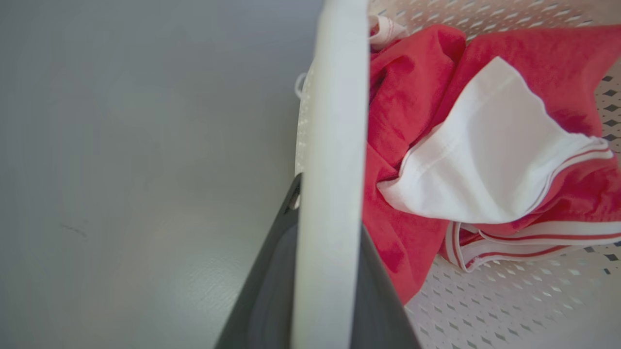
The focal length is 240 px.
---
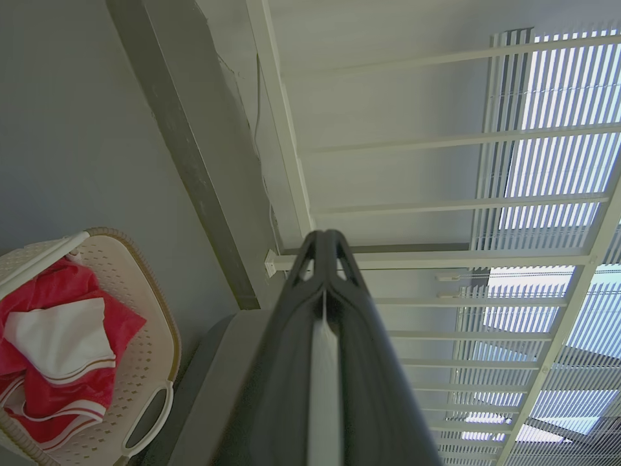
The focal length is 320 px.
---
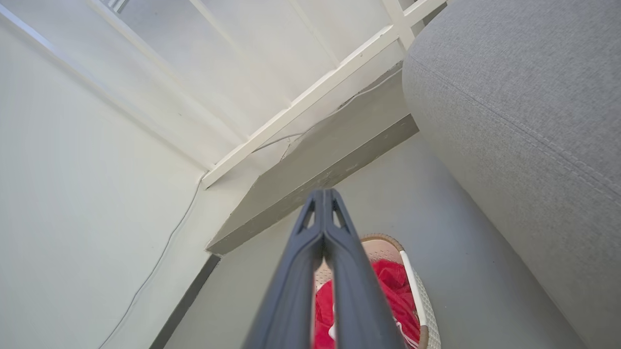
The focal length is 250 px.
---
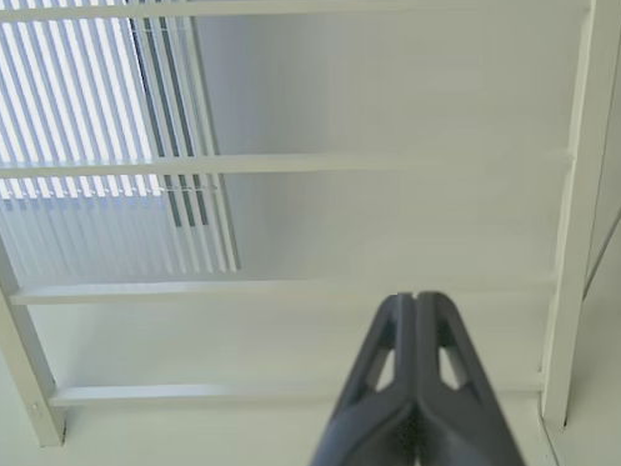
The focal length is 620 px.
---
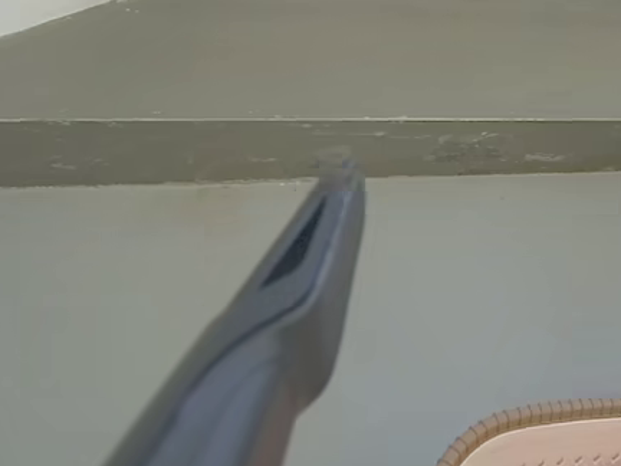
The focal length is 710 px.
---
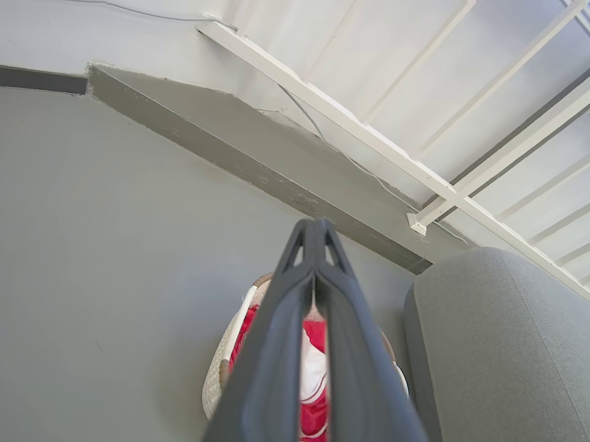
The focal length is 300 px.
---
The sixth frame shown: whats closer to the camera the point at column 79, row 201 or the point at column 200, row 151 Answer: the point at column 79, row 201
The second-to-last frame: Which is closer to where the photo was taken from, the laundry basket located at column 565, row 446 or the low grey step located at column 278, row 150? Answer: the laundry basket
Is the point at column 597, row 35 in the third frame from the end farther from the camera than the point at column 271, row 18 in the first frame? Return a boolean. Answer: true
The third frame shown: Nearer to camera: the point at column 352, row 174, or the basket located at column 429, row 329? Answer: the basket located at column 429, row 329
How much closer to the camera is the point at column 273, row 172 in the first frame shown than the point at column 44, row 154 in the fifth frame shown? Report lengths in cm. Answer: 47.4 centimeters
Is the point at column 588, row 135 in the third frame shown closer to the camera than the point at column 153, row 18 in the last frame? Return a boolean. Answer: true
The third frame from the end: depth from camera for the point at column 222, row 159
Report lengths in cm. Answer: 79.5 centimeters
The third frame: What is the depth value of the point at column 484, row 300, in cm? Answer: 37.7 centimeters
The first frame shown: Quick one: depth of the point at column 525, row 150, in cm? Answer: 12.0 centimeters
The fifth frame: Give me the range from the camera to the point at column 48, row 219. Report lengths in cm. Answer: 64.7 centimeters
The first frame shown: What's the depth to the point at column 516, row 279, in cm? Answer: 17.4 centimeters
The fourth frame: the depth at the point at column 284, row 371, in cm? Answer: 101.3 centimeters
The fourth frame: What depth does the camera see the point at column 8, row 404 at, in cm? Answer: 109.3 centimeters
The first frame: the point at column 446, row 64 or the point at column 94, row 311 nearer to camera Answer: the point at column 446, row 64
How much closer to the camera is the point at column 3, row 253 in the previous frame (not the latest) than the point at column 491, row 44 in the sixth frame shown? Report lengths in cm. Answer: 10.2 centimeters
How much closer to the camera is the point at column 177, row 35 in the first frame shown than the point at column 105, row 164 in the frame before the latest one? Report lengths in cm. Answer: 51.2 centimeters
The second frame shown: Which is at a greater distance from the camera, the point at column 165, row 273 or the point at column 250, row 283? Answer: the point at column 250, row 283
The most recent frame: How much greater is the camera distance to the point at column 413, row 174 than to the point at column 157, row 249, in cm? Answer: 31.1 centimeters
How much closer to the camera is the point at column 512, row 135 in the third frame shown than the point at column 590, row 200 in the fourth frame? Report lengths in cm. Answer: 54.8 centimeters
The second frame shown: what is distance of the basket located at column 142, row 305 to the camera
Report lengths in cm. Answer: 46.6 centimeters
